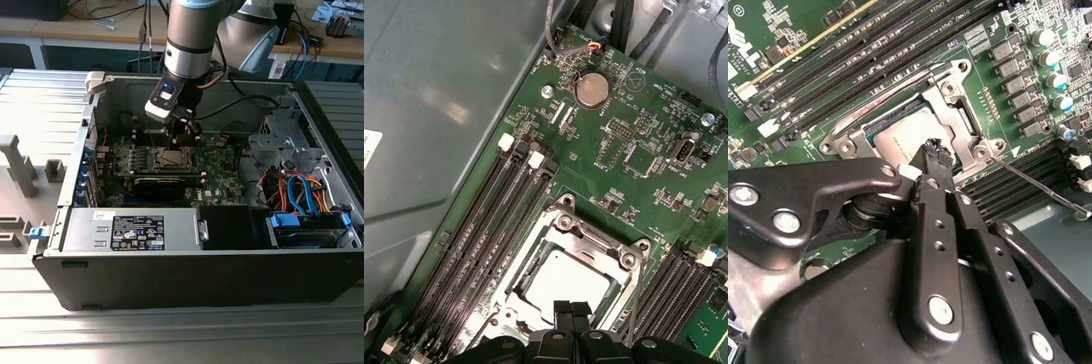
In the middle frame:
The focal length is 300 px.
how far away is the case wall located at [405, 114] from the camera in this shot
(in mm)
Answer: 98mm
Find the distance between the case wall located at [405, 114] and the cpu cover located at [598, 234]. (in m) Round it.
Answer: 0.13m
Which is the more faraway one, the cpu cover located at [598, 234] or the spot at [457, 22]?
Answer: the cpu cover located at [598, 234]
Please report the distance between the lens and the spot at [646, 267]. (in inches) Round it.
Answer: 7in
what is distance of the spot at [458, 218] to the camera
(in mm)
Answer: 196mm
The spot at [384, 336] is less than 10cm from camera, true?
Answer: no
